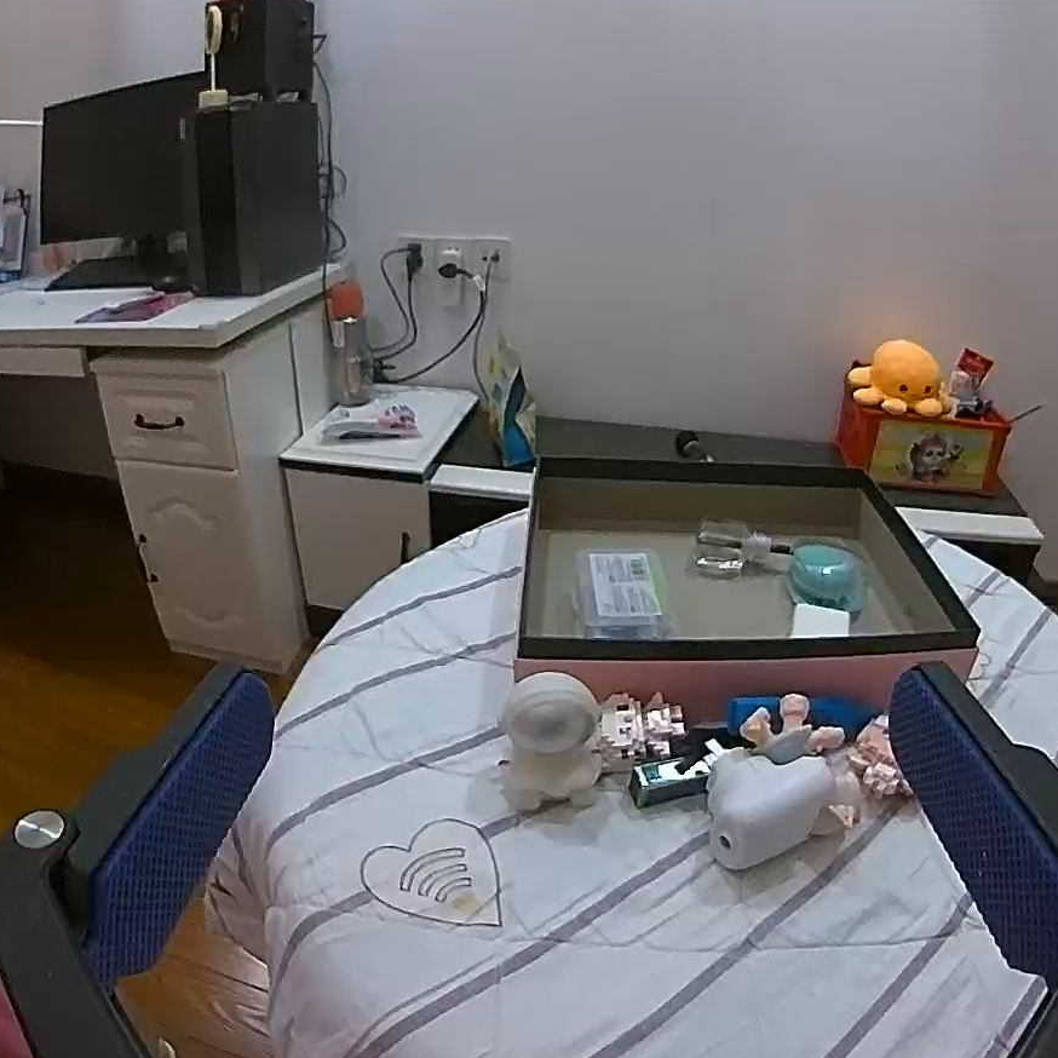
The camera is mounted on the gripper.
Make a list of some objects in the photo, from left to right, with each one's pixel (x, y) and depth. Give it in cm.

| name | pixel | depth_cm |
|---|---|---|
| black computer monitor | [110, 159] | 136.3 |
| white astronaut figurine | [550, 722] | 34.5 |
| clear plastic case | [622, 593] | 46.8 |
| pink black open box | [722, 640] | 39.1 |
| teal round container | [820, 575] | 50.4 |
| orange octopus plush toy | [902, 377] | 130.9 |
| red storage box | [909, 450] | 134.6 |
| small doll figurine | [964, 397] | 141.5 |

